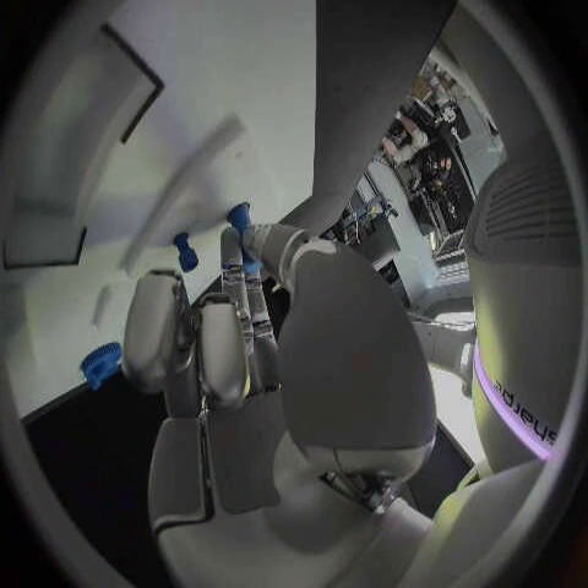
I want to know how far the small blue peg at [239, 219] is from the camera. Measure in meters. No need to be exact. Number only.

0.12

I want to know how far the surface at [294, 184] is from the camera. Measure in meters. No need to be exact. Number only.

0.16

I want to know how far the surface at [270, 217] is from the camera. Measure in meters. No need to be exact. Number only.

0.19

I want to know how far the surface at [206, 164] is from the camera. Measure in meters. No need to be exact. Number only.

0.07

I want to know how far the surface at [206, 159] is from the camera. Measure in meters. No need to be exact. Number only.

0.07

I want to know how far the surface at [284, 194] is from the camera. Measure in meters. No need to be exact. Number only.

0.17

